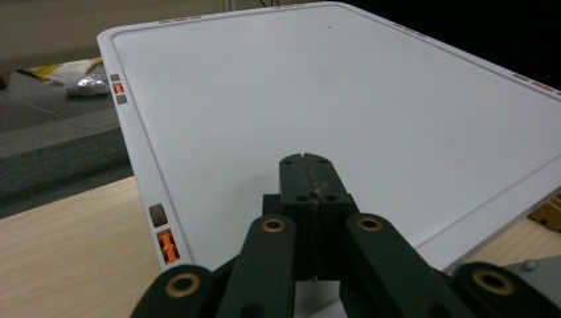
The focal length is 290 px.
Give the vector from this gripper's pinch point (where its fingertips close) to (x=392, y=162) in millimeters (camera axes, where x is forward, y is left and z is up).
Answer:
(15, -40, 6)

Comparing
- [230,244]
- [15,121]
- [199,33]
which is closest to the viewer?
[230,244]

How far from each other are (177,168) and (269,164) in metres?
0.04

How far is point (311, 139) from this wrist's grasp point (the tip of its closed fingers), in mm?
25

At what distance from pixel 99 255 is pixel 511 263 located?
0.40 meters

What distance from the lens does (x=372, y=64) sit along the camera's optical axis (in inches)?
7.85

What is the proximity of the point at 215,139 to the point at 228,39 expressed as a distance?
0.12m

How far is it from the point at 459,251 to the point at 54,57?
4.895ft

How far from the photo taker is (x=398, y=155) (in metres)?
0.13

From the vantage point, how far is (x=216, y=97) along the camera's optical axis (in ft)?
0.53

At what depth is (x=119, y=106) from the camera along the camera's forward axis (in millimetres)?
146

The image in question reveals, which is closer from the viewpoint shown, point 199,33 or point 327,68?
point 327,68

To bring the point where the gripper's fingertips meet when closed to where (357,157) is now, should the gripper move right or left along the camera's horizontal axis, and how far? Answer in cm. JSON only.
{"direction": "right", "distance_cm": 2.4}

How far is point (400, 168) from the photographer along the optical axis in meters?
0.12

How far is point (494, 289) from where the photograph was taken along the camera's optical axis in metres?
0.05

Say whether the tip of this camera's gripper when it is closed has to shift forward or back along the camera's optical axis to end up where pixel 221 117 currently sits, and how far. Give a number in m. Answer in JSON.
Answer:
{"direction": "forward", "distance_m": 0.033}

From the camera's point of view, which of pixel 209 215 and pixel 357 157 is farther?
pixel 357 157

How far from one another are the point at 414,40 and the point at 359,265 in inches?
9.05

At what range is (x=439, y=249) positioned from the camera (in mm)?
81

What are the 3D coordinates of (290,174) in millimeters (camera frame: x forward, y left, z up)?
(91, -3, -5)

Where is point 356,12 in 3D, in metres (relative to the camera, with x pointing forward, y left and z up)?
(0.281, -0.075, 0.144)

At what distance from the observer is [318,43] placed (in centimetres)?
22.3

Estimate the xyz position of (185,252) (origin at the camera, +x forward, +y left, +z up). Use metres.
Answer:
(0.078, 0.026, -0.025)

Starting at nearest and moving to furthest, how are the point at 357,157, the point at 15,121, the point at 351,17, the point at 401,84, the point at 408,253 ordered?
the point at 408,253 → the point at 357,157 → the point at 401,84 → the point at 351,17 → the point at 15,121

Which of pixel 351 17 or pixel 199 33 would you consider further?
pixel 351 17

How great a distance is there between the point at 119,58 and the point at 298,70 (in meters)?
0.12

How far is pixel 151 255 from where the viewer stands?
26.8 centimetres
